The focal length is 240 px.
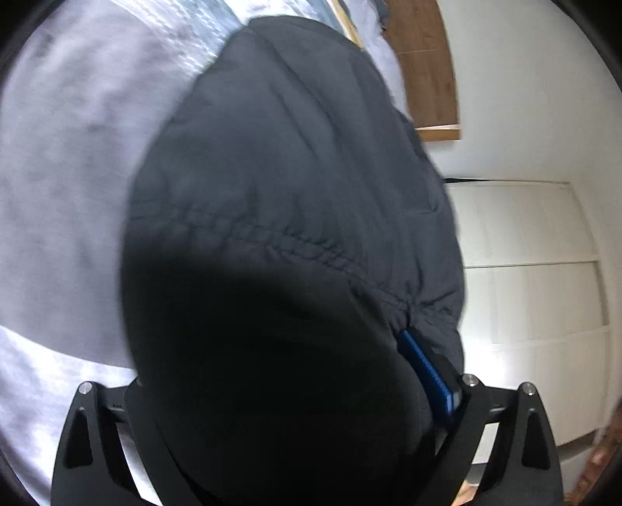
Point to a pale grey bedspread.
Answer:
(66, 175)

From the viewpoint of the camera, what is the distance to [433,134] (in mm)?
1298

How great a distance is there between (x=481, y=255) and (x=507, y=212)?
498 mm

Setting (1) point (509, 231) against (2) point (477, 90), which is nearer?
(2) point (477, 90)

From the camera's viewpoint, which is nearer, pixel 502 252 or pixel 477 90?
pixel 477 90

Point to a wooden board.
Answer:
(428, 62)

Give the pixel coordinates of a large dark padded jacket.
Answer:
(288, 195)

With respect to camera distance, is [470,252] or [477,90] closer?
[477,90]

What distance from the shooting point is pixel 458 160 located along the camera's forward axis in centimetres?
151.1

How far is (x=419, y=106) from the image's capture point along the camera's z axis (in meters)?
1.16

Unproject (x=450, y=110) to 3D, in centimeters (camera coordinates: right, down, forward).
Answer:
(92.4, -97.3, 111.2)

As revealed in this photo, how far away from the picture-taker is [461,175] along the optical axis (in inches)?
64.15

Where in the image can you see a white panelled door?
(533, 292)

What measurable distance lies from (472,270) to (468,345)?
519mm

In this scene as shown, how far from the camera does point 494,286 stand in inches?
49.51

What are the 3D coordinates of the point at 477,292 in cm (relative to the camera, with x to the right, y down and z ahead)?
(114.7, 20.8, 130.7)

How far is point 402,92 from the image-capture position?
3.050 feet

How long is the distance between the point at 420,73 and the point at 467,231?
45.83 inches

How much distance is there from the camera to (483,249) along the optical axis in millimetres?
1387

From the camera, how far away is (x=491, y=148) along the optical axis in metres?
1.27

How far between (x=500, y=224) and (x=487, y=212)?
15.0 centimetres
